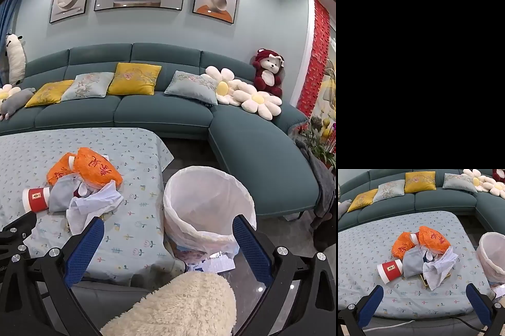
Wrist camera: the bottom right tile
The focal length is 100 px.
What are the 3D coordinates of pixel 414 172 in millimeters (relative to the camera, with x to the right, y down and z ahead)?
(-118, -1196, 1150)

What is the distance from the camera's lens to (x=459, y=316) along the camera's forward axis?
0.241m

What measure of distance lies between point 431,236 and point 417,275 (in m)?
0.146

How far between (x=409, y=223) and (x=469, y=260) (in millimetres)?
374

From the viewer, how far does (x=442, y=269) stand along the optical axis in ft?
0.977

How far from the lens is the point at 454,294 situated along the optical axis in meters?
0.279

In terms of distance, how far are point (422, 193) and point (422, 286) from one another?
3.485 ft

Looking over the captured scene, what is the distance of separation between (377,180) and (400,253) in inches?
59.84

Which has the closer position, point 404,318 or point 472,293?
point 472,293

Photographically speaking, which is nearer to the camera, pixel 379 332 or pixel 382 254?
pixel 379 332

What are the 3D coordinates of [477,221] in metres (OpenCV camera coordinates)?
(0.761, -0.434, 1.199)

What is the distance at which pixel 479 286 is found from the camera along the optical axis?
28.0 cm

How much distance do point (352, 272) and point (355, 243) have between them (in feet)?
0.708

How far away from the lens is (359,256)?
435mm

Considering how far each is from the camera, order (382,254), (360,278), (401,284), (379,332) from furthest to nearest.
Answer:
(382,254), (360,278), (401,284), (379,332)

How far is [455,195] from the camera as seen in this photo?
92.7 centimetres

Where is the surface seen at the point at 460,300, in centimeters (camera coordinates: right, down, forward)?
(11.9, 14.5, 26.4)

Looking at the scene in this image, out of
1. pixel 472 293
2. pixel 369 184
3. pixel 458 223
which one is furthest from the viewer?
pixel 369 184

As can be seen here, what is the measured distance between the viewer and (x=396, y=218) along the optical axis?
61.9 centimetres

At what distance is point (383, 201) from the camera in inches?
40.35

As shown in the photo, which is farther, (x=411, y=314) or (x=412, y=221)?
(x=412, y=221)

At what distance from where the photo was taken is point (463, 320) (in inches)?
8.47

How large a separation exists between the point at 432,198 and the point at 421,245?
31.69 inches
